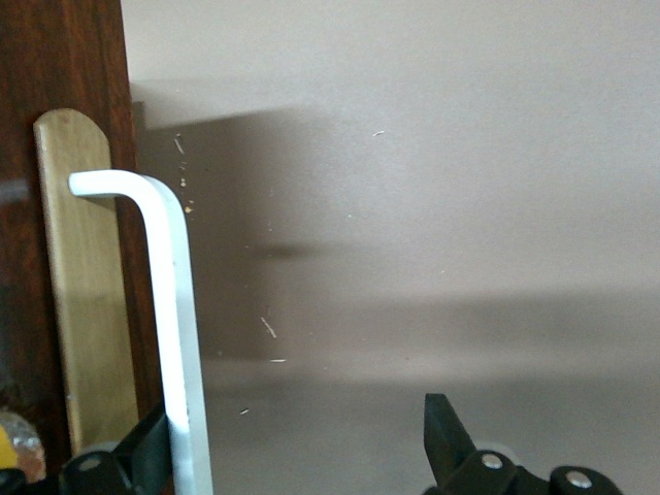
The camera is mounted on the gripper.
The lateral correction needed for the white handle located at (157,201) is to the left.
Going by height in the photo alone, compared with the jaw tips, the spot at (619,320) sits higher.
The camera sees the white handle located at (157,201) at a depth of 12 centimeters.
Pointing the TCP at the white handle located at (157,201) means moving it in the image up.
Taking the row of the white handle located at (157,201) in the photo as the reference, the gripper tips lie below it.
